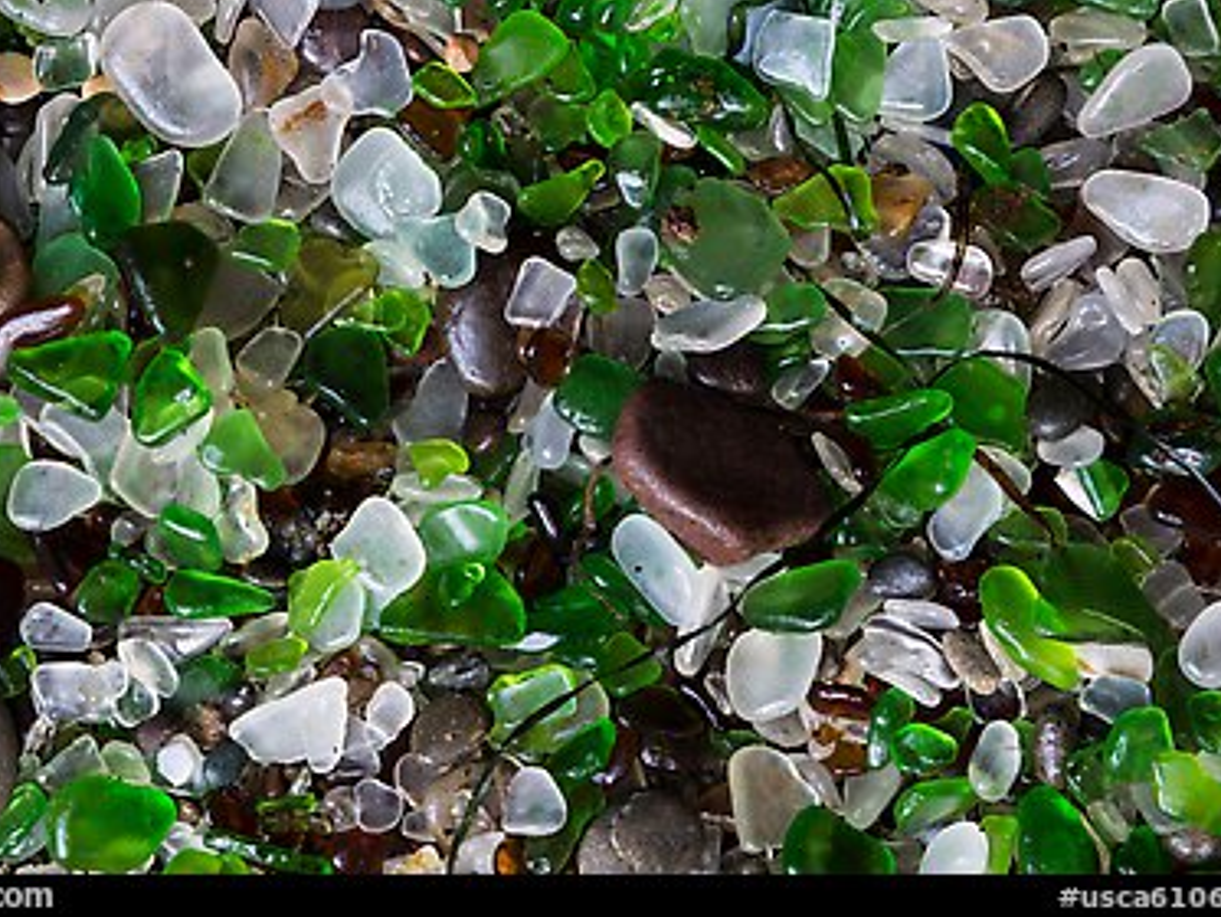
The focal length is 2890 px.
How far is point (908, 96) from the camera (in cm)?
48.7
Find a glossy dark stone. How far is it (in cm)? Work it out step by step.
Position in the image: (718, 473)
Edge pixels: (620, 417), (816, 528)
Apparent span = √((816 − 620)² + (528 − 417)²) = 225 px
True span ≈ 3.7 cm
Distance from the camera = focal length × true span ÷ apparent span = 2890 × 3.7 ÷ 225 = 47.5 cm
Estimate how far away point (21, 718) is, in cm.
47.7
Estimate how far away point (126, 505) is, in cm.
48.1
